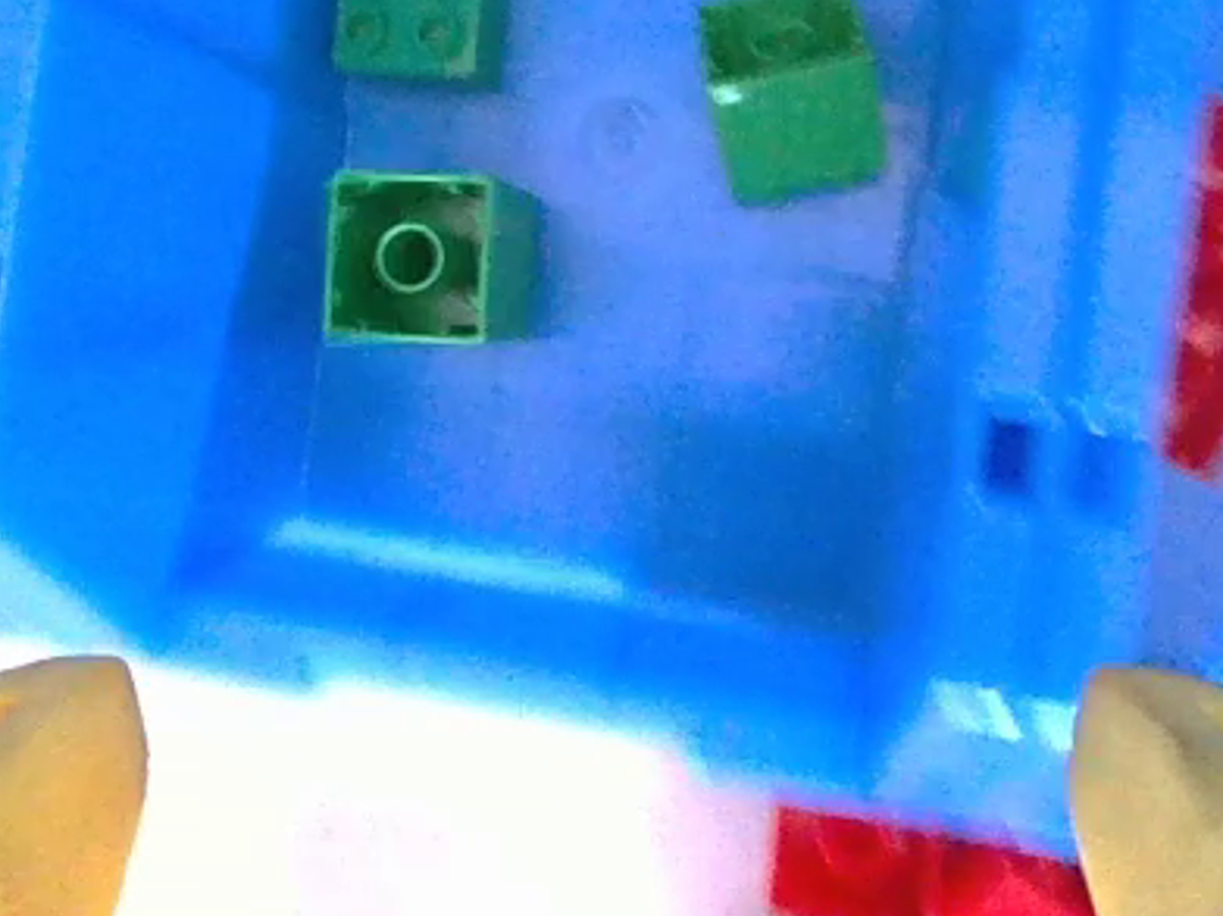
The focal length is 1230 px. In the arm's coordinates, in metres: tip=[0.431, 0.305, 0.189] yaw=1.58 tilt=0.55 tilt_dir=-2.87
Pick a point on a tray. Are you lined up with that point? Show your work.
Tray: pixel (10, 157)
Spot straight below the gripper: (732, 488)
Gap right in the picture: about -0.095 m
Gap up in the picture: about 0.055 m
Picture right, in the arm's axes = (cos(yaw), sin(yaw)) = (cos(1.58), sin(1.58)) = (-0.009, 1.000)
Picture up, in the arm's axes = (-sin(yaw), cos(yaw)) = (-1.000, -0.009)
Move = gap right * picture right + gap up * picture up = -0.095 * (-0.009, 1.000) + 0.055 * (-1.000, -0.009) = (-0.054, -0.095) m
Goal = tip + move = (0.431, 0.305) + (-0.054, -0.095) = (0.377, 0.210) m
Distance to move = sqrt((-0.054)^2 + (-0.095)^2) = 0.109 m
Lined up (within 0.02 m)? 0.109 >= 0.02, so no
